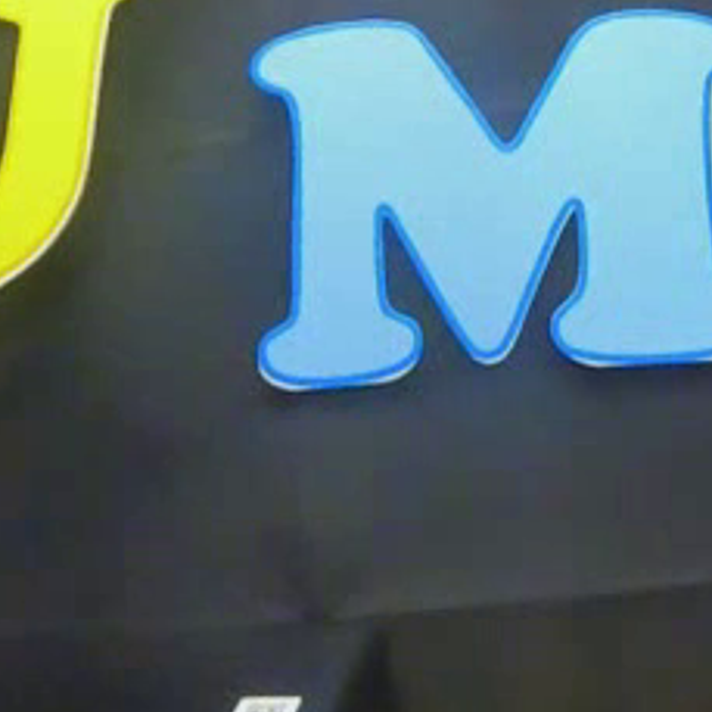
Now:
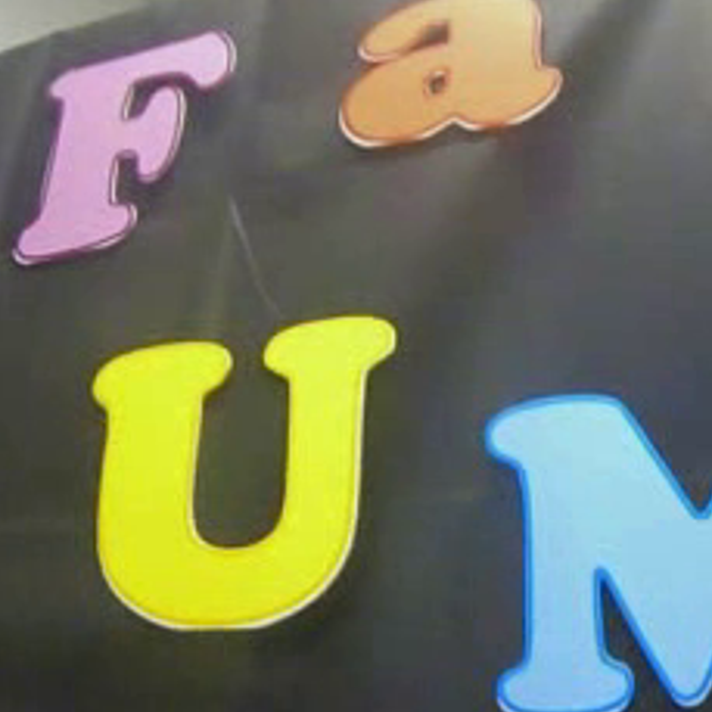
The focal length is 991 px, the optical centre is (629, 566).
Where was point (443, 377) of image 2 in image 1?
[205, 14]
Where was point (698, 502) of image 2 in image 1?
[503, 133]
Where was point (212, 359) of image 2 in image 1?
out of view
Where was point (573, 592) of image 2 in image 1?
[351, 234]
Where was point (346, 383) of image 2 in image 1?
[87, 22]
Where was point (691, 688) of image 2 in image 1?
[492, 343]
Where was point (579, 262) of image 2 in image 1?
out of view
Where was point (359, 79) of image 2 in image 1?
out of view
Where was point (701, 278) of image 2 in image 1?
out of view
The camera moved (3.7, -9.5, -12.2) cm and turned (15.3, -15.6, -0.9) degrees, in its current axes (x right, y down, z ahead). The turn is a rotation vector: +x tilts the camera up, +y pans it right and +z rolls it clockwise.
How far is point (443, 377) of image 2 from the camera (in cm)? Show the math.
In image 1: (205, 14)
Lens distortion: too large to triangulate
Estimated depth ≈ 81.5 cm
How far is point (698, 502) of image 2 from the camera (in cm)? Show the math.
In image 1: (503, 133)
Lens distortion: too large to triangulate
Estimated depth ≈ 77.2 cm
